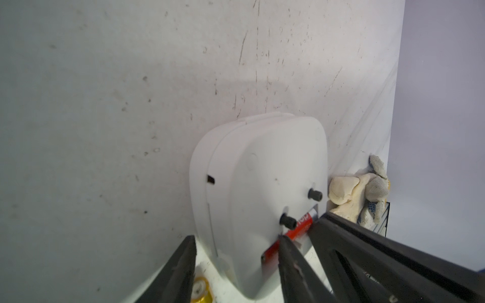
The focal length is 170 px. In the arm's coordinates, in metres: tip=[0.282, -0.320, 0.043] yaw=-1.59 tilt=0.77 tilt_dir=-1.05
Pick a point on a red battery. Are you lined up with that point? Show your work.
Red battery: at (310, 217)
Going straight down, the gripper lands at: (238, 245)
Error right in the picture ≈ 0.050 m
Error up in the picture ≈ 0.005 m
Picture right, in the arm's axes = (cos(yaw), sin(yaw)) = (cos(-1.59), sin(-1.59)) = (-0.019, -1.000)
Picture up, in the arm's axes = (-sin(yaw), cos(yaw)) = (1.000, -0.019)
Move = error right * picture right + error up * picture up = 0.050 * (-0.019, -1.000) + 0.005 * (1.000, -0.019) = (0.004, -0.050) m
New position = tip + move = (0.282, -0.320) + (0.004, -0.050) = (0.286, -0.370) m
Distance to move = sqrt(0.004^2 + (-0.050)^2) = 0.050 m
Lined up (within 0.02 m)? 0.050 >= 0.02, so no
